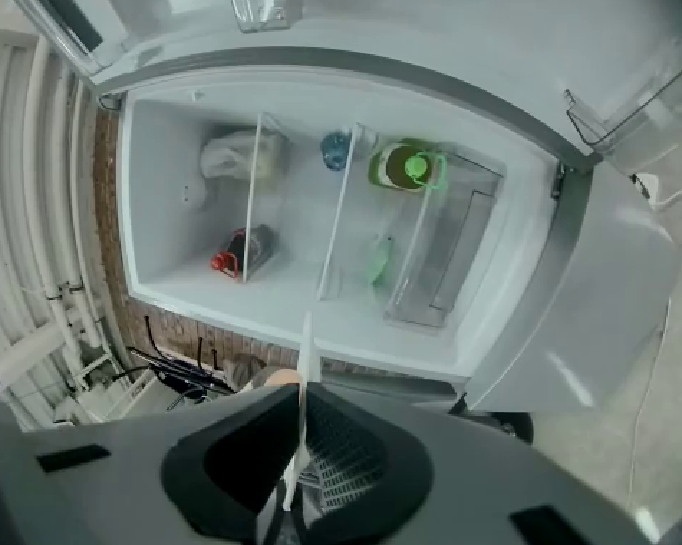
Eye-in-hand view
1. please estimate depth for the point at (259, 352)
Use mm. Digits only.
1140
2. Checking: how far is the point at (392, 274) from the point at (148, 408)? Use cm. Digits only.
155.6
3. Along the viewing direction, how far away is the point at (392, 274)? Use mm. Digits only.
650
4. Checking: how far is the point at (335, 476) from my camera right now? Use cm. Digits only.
7.9
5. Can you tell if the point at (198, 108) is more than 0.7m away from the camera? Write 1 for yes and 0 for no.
0
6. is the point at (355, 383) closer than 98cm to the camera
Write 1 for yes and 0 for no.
1
